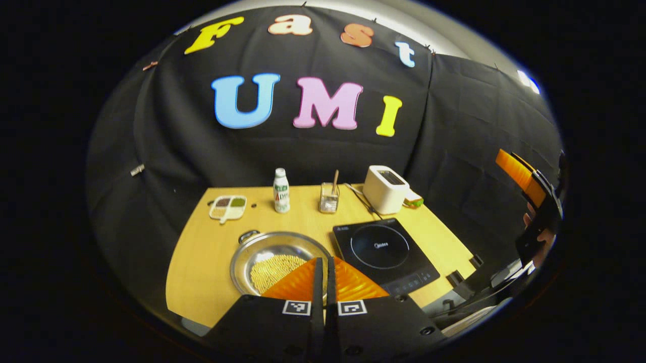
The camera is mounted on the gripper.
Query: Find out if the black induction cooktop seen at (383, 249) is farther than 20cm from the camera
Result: Yes.
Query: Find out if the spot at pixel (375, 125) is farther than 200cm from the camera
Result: No.
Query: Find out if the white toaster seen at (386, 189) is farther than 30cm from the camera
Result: Yes.
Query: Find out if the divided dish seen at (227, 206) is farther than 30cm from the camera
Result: Yes.
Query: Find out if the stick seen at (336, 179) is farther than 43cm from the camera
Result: Yes.
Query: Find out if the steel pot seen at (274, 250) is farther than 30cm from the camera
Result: Yes.
